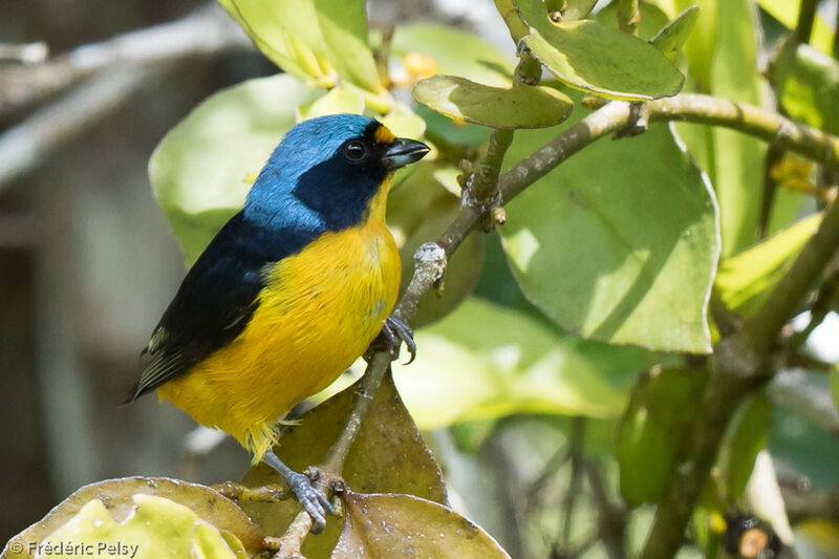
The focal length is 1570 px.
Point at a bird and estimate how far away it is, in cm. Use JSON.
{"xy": [285, 291], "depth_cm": 35.4}
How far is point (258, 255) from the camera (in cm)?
36.6
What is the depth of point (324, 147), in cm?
37.3
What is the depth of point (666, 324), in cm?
30.5
